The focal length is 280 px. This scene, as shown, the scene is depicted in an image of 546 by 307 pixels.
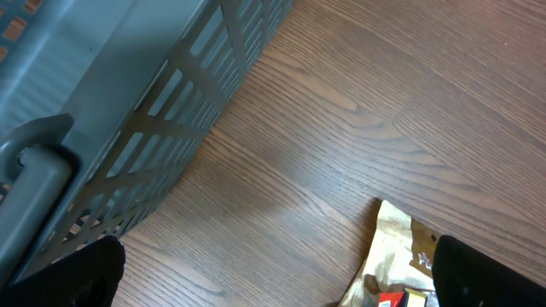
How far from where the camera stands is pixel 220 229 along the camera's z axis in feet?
1.119

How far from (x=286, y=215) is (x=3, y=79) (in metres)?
0.374

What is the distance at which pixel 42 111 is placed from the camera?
34.0 cm

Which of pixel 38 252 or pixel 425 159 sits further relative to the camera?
pixel 425 159

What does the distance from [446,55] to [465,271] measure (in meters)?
0.347

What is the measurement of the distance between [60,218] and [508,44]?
474mm

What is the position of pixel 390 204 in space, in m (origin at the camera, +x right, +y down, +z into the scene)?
(0.135, 0.058, 0.324)

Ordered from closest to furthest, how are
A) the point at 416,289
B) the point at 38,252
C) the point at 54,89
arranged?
the point at 38,252 < the point at 416,289 < the point at 54,89

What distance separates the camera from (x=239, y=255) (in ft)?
1.117

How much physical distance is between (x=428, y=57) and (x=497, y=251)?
0.836ft

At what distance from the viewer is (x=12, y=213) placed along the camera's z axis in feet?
0.302

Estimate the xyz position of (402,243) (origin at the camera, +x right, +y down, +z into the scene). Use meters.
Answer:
(0.137, 0.096, 0.298)

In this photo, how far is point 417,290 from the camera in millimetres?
308

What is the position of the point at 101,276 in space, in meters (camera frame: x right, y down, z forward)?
(-0.051, 0.036, 0.081)

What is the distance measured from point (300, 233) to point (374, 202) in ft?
0.324

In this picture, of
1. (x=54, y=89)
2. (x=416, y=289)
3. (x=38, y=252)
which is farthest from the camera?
(x=54, y=89)

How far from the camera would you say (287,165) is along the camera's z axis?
342mm

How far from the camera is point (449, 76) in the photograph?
1.127ft

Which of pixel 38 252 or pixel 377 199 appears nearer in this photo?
pixel 38 252

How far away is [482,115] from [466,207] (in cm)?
11.7

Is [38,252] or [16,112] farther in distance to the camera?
[16,112]

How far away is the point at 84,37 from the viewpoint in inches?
13.36

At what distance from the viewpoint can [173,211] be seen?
0.342 metres
